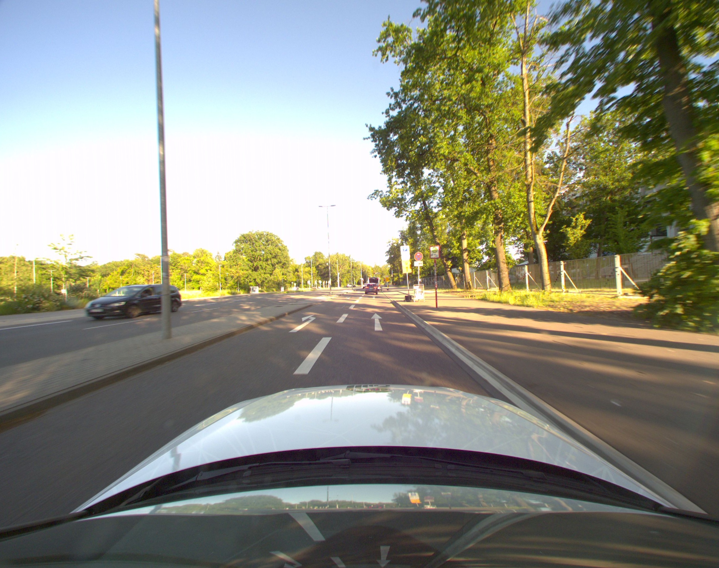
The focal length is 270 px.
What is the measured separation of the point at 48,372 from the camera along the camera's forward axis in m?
4.30

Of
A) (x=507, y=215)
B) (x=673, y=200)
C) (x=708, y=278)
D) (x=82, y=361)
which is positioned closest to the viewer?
(x=82, y=361)

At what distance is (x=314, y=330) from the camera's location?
8.58 meters

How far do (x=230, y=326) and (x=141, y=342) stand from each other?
2.59m

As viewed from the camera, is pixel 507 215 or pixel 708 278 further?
pixel 507 215

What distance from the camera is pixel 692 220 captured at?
19.5ft

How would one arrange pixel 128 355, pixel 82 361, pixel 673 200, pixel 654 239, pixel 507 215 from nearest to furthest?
pixel 82 361, pixel 128 355, pixel 673 200, pixel 654 239, pixel 507 215

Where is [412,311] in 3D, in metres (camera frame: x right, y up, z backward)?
(2.15, -1.29, -12.21)

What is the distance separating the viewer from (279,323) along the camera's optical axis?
10283 millimetres

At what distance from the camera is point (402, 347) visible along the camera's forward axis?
6.28 m

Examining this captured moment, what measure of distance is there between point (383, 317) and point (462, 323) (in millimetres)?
3804

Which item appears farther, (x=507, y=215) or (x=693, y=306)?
(x=507, y=215)

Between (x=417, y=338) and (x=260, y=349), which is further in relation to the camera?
(x=417, y=338)

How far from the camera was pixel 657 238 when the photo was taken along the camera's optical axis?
266 inches

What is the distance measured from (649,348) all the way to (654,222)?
4.07m

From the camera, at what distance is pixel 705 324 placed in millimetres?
5740

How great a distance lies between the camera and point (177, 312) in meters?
15.2

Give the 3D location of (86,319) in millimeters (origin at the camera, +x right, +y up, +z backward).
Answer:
(-13133, -1719, -12726)

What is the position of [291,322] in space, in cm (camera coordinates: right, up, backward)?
(-284, -154, -1052)

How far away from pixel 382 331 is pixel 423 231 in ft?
73.8

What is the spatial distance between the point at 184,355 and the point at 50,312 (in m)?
18.2

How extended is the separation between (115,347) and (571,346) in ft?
31.1

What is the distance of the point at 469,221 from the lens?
1812 centimetres
